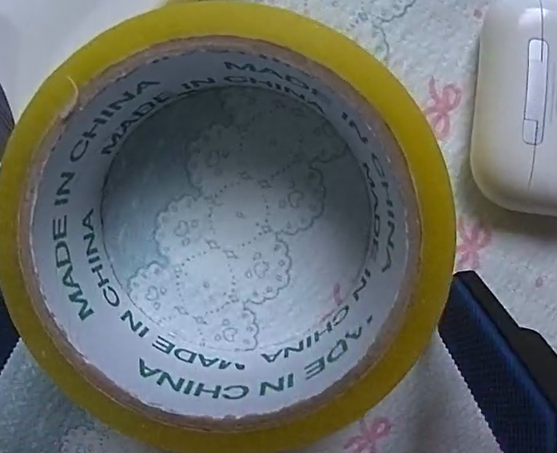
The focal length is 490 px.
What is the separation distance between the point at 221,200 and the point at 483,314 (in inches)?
2.82

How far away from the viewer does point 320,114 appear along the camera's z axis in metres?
0.124

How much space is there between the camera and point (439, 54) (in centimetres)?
12.2

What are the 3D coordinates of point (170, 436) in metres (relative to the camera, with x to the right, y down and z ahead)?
(-0.022, 0.047, 0.099)

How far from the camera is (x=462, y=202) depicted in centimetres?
12.7

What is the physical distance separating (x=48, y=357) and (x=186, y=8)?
7.9 cm

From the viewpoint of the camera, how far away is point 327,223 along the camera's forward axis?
129 mm

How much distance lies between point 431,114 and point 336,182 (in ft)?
0.103

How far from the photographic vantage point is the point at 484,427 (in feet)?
0.436

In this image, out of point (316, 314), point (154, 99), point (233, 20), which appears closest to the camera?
point (233, 20)

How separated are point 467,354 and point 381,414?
0.041 m

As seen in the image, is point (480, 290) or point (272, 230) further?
point (272, 230)

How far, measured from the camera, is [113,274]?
0.422 feet

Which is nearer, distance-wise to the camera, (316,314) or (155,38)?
(155,38)

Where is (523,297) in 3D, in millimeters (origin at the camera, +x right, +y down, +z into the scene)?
(70, 23, 128)

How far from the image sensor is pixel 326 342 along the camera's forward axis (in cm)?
11.8

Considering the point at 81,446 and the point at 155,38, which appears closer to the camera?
the point at 155,38

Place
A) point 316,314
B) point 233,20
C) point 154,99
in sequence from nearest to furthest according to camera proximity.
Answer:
point 233,20 → point 154,99 → point 316,314

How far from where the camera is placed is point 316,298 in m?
0.131

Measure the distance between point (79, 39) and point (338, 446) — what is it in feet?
0.435

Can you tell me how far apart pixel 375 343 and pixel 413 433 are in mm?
59

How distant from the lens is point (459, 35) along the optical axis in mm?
121

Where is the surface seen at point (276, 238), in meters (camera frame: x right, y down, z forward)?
(0.000, 0.003, 0.130)
